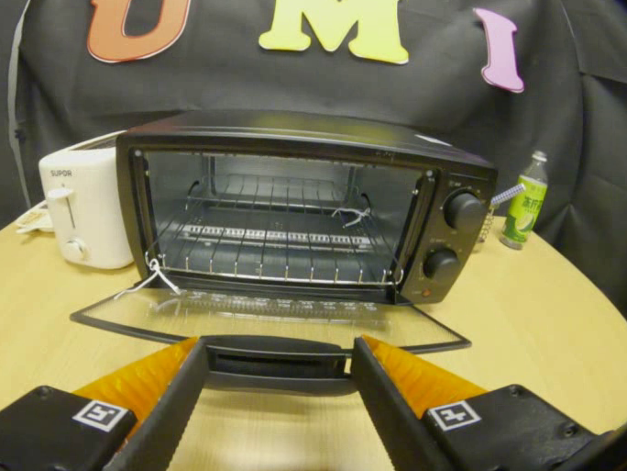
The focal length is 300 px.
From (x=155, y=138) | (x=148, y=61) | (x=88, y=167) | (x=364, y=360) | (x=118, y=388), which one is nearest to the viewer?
(x=118, y=388)

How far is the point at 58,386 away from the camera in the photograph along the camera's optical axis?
144 mm

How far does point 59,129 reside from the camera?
499mm

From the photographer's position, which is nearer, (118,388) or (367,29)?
(118,388)

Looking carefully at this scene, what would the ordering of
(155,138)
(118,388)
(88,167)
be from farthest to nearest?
(88,167)
(155,138)
(118,388)

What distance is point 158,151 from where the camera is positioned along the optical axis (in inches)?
7.36

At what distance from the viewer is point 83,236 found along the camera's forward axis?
0.25 m

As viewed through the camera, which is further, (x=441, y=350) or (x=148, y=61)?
(x=148, y=61)

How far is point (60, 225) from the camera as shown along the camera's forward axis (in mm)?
240

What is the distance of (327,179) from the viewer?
437mm

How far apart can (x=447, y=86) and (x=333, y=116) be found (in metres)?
0.30

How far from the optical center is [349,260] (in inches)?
12.42

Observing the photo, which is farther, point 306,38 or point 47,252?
point 306,38

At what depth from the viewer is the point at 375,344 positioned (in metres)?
0.14

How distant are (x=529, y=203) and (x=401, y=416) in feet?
1.67

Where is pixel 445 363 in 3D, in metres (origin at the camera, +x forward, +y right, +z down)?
(0.234, 0.124, 0.133)

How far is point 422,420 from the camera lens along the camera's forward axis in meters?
0.07

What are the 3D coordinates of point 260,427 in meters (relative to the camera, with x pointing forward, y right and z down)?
(0.168, -0.033, 0.155)

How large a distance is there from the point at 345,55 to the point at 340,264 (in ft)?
1.73

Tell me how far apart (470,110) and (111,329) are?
2.708 ft

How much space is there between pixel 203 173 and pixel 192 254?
14.0 centimetres

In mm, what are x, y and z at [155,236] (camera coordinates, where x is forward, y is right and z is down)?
(245, -142, 1)

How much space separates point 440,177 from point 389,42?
1.797 feet
